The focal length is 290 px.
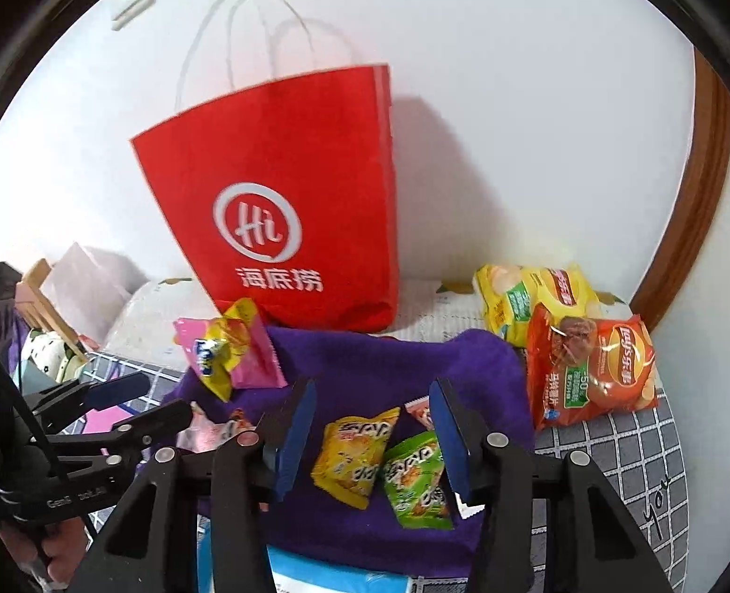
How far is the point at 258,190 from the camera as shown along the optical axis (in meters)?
0.207

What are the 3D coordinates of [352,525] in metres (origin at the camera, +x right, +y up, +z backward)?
(-0.012, -0.189, -0.184)

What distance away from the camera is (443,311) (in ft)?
1.154

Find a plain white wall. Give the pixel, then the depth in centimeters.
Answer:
(530, 131), 24.5 centimeters

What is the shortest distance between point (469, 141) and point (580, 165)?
0.151m

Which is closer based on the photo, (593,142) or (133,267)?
(593,142)

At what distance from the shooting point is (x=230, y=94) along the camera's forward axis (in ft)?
0.499

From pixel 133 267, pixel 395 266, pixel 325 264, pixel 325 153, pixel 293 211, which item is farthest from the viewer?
pixel 133 267

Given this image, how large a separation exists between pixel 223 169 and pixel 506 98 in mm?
285

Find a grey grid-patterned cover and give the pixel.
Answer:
(615,441)

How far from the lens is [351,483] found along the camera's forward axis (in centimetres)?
18.4

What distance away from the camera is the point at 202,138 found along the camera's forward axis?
0.575ft

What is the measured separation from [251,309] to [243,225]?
10.5cm

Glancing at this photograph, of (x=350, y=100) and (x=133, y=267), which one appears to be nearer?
(x=350, y=100)

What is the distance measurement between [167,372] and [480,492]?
15.17 inches

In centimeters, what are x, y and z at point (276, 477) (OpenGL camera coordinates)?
(-2.4, -4.8, -6.4)

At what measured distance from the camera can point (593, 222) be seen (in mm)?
302

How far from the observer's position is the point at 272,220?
0.744 ft

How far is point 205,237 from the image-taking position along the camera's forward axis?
0.251 m
